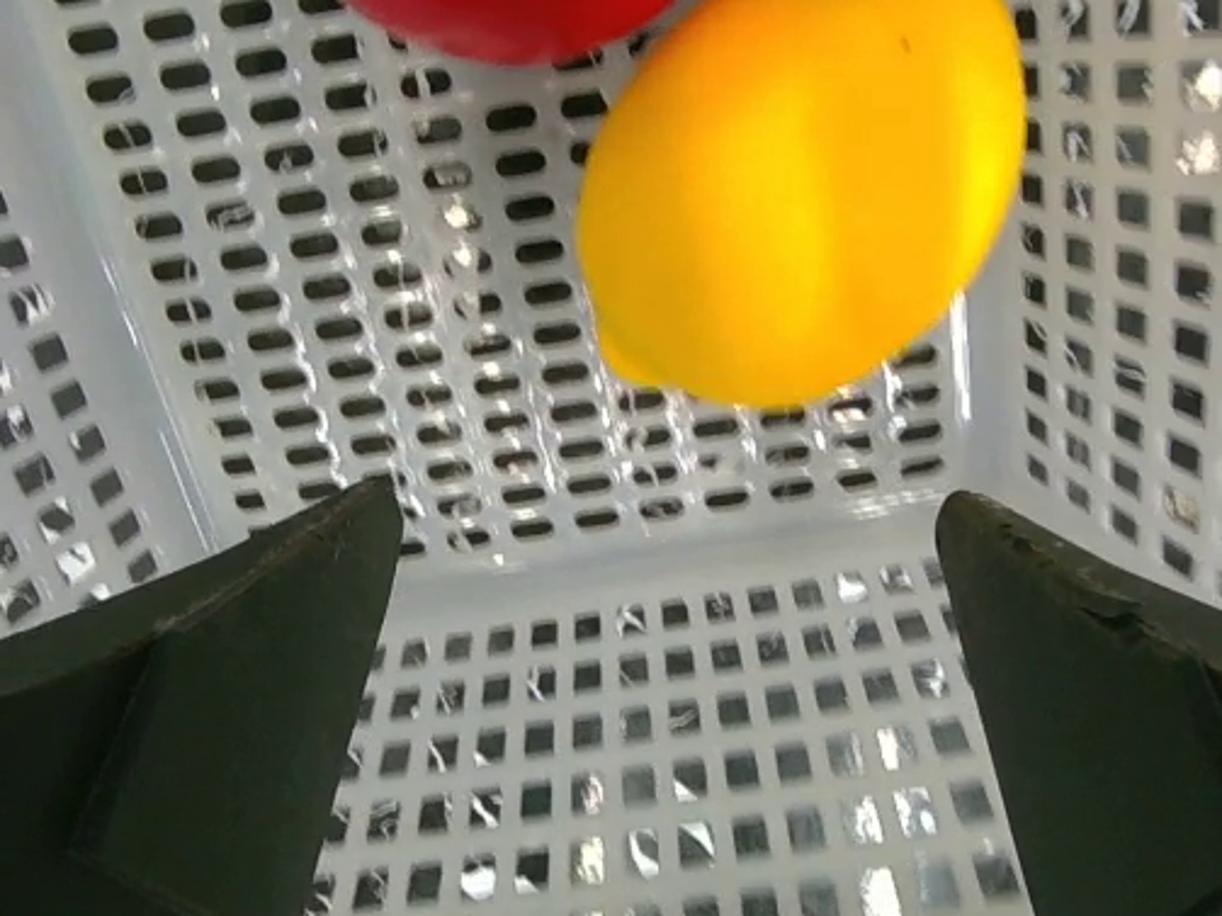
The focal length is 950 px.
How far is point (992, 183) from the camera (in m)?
0.148
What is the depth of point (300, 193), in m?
0.202
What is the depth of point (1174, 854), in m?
0.078
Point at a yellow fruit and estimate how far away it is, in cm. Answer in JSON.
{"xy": [805, 166], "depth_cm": 14.1}
